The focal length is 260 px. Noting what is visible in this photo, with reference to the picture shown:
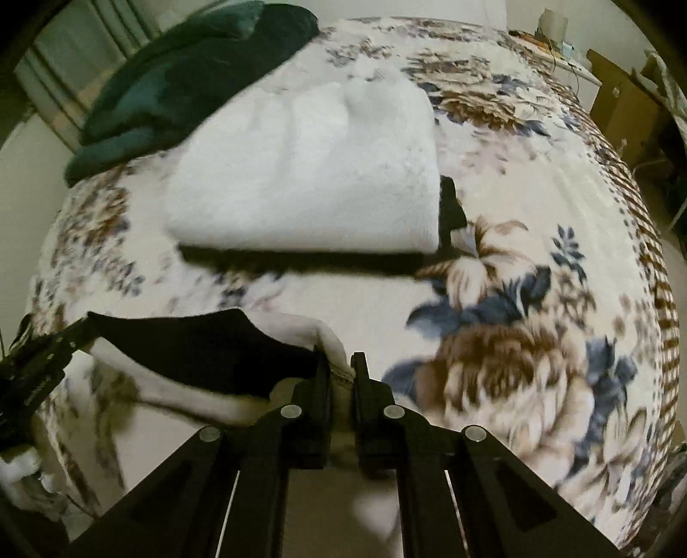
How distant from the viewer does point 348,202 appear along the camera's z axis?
0.17 meters

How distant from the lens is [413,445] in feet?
0.20

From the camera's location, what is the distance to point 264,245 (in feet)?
0.64

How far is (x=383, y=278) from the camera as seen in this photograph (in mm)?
226

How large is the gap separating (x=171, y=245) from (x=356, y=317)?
0.27m

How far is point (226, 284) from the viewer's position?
260mm

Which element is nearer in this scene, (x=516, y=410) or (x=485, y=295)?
(x=516, y=410)

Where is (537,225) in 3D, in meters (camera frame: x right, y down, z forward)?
(0.201, -0.067, 0.208)

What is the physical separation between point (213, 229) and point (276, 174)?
0.07 metres

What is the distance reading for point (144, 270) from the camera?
0.30 meters

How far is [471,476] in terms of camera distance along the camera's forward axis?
51mm

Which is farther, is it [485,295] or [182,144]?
[182,144]

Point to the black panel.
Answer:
(202, 344)

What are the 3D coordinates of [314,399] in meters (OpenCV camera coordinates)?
(-0.009, 0.037, 0.084)

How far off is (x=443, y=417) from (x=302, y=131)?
26.0 centimetres

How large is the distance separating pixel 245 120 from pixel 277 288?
18.0cm

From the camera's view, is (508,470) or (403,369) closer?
(508,470)

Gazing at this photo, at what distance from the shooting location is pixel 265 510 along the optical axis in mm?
40
